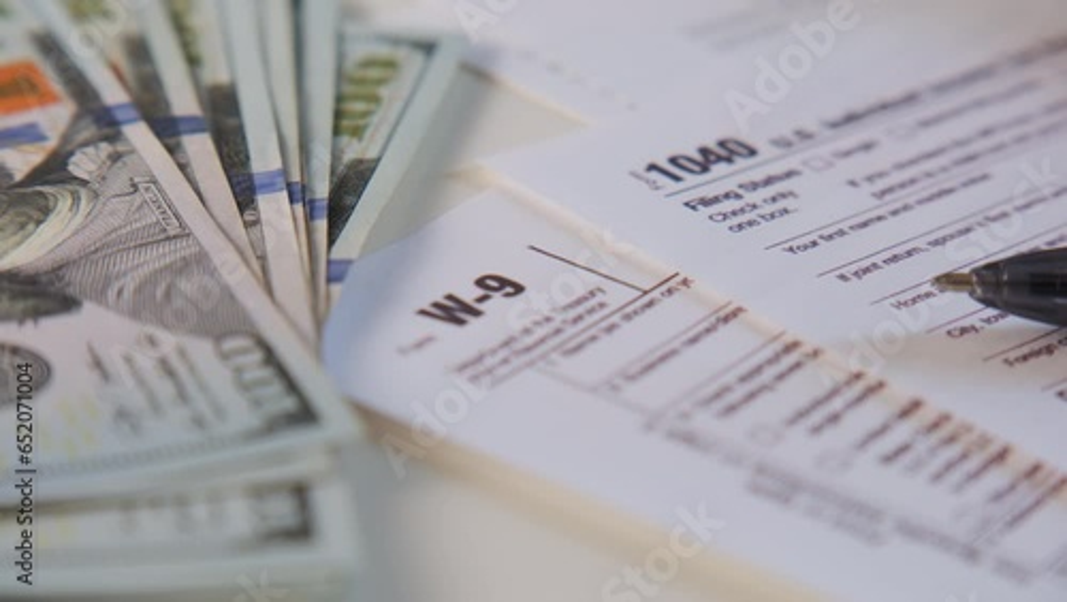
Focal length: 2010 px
The hundred dollar bill located at (378, 129) is how far from the camera? Give it in millimetres.
425 mm
Tell me the distance from the viewpoint to the spot at pixel (472, 82). Give it in millimetres.
451 mm
What's the z-distance of the spot at pixel (878, 302) from the camera? Give it in millimetres.
380 mm
Report the depth value at the spot at pixel (60, 90). Give it in millimetres.
434 mm
What's the z-distance of the spot at pixel (933, 75) from the camera? Give it in millimetres.
456 mm
Straight-line distance, the hundred dollar bill located at (378, 129) to the spot at pixel (933, 75)? Give it in millimetres.
128 mm
